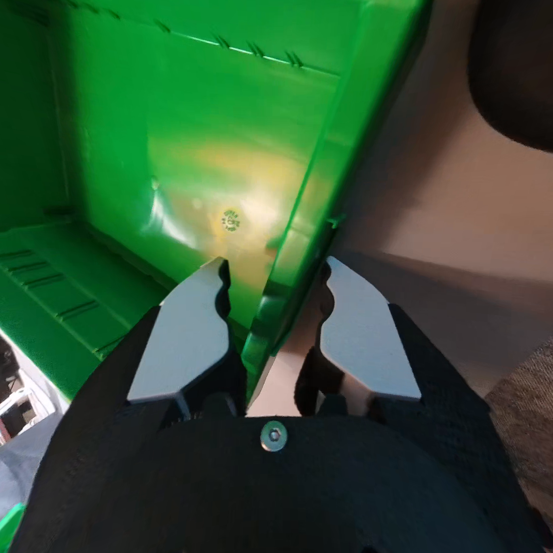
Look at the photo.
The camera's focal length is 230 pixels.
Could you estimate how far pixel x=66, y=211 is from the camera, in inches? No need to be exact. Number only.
10
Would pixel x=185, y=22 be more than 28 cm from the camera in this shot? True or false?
False.
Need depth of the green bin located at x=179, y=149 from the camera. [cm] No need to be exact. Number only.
16
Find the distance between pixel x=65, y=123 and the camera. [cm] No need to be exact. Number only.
21
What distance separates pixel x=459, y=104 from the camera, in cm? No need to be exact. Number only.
10
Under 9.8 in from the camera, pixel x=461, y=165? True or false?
True.
